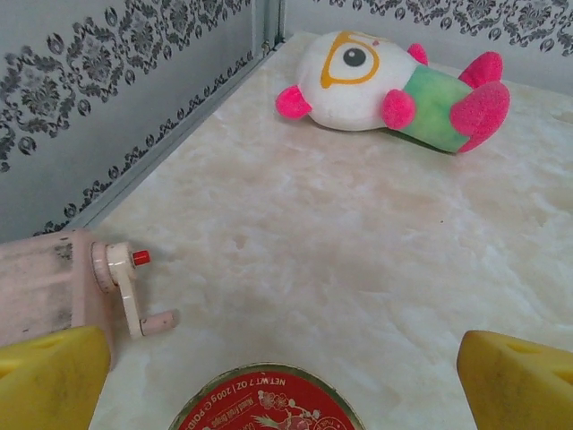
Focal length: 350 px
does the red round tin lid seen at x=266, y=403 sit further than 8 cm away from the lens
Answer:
yes
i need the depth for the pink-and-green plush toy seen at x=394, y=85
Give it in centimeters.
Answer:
about 30.9 cm
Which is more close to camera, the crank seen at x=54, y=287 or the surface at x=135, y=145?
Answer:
the crank seen at x=54, y=287
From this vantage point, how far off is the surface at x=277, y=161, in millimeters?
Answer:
about 334 mm
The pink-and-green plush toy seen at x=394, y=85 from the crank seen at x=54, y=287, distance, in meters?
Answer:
about 0.295 m
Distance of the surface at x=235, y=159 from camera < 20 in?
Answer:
yes
